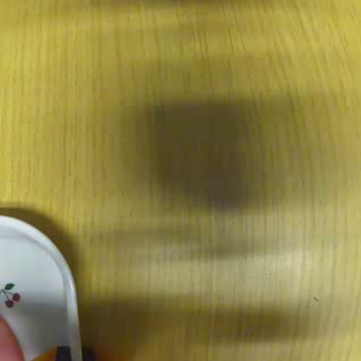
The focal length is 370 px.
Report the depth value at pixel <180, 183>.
14.6 centimeters
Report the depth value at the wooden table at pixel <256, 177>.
14.5 centimeters
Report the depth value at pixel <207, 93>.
14.8 centimeters
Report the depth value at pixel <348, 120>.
14.6 centimeters
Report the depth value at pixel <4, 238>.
14.1 centimeters
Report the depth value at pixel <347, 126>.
14.6 centimeters
